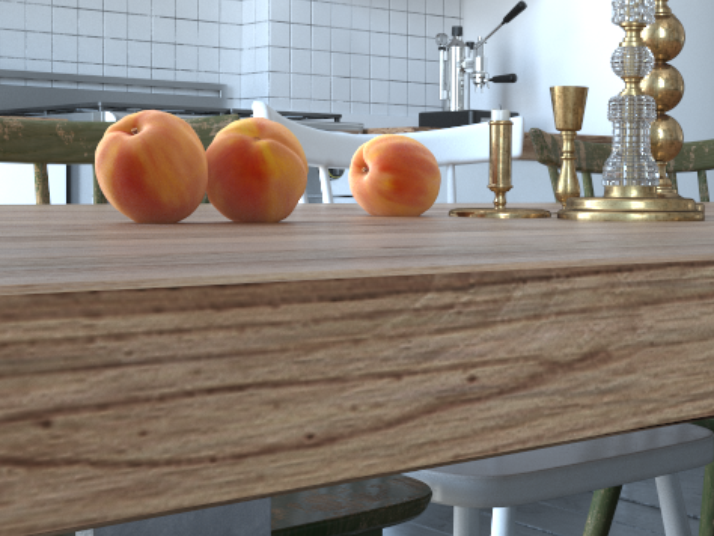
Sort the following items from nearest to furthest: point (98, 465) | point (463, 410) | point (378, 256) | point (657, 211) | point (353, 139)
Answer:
point (98, 465) < point (463, 410) < point (378, 256) < point (657, 211) < point (353, 139)

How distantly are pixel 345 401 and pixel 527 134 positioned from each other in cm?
306

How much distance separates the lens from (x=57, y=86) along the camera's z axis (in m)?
3.52

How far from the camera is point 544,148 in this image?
1924 mm

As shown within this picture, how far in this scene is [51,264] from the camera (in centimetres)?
46

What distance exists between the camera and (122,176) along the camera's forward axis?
1.00m

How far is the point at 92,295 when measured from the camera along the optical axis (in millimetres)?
344

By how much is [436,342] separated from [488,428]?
0.04 metres

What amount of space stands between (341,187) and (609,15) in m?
0.99

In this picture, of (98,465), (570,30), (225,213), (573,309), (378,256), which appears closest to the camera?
(98,465)

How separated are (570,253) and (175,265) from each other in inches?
6.4

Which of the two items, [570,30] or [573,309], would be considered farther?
[570,30]

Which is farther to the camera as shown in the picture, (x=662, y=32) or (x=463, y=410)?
(x=662, y=32)

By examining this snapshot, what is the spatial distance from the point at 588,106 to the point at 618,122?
101 inches

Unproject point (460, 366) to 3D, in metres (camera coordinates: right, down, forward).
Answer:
(0.03, 0.03, 0.42)

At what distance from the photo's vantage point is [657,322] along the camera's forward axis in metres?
0.48

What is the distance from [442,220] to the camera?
1.16 meters

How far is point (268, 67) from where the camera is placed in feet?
12.3

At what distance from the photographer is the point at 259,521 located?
559 mm

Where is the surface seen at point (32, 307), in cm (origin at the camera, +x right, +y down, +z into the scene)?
(-8, 1, 33)

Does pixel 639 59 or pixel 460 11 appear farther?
pixel 460 11

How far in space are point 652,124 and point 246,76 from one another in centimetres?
257

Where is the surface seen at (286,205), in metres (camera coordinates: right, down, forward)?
(-0.05, -0.05, 1.06)
